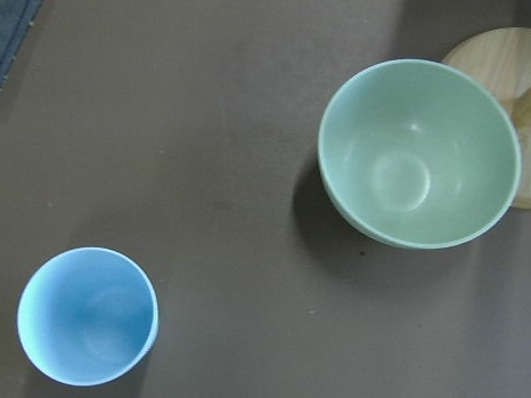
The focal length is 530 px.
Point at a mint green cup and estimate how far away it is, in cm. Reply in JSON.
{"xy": [421, 156], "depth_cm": 39.8}
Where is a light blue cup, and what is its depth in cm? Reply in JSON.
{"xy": [87, 310], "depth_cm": 37.3}
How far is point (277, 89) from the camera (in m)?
0.420
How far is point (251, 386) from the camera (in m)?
0.368
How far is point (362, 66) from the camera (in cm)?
42.6
